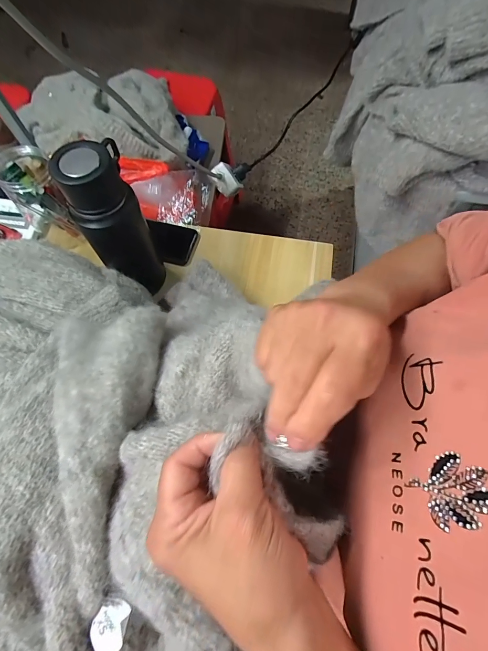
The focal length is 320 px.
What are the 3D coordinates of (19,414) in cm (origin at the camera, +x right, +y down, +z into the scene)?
(-19.8, 7.8, 28.2)

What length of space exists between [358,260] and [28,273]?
655 mm

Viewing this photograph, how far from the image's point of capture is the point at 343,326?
161 millimetres

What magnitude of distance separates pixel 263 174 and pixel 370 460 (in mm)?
1551

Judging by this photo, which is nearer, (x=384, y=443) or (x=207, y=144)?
(x=384, y=443)

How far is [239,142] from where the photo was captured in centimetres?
161.6

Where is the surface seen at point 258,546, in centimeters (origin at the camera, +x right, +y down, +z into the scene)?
(0.7, 10.0, 14.5)

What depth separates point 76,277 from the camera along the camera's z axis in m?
0.414

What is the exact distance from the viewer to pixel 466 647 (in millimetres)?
140

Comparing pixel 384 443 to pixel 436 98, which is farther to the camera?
pixel 436 98

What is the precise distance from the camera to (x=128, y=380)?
11.42 inches

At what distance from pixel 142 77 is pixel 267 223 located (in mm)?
749

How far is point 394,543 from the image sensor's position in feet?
0.597

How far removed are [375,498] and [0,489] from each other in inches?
11.33

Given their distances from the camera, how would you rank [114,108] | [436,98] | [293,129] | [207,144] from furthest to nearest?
[293,129] → [207,144] → [114,108] → [436,98]

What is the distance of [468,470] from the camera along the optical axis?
17.0 centimetres

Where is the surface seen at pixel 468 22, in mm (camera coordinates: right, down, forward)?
(296, -398, 420)

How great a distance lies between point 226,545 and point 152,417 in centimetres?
17.4

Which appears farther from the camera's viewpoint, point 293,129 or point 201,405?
point 293,129

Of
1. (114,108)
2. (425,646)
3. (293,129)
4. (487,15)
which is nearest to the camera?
(425,646)

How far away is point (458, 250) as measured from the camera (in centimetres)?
26.3

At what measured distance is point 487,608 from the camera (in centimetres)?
14.0

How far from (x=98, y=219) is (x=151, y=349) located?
0.189 meters
